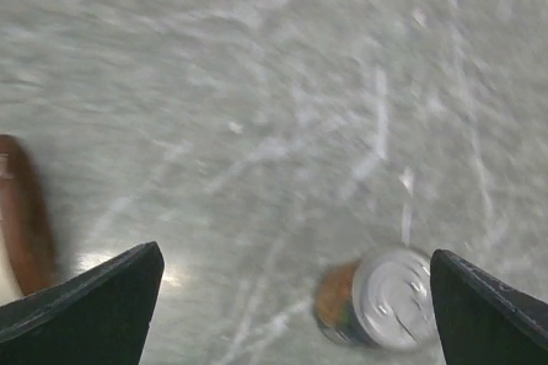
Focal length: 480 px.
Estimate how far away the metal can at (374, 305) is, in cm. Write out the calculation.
Actual size ≈ 6.4 cm
Opposite edges: (369, 252), (378, 346)
Size in pixels = √((378 − 369)² + (346 − 252)²) = 94 px
Depth = focal length × actual size / size in pixels = 480 × 6.4 / 94 = 32.7 cm
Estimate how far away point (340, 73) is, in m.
0.493
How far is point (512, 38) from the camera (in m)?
0.569
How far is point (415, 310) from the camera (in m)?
0.339
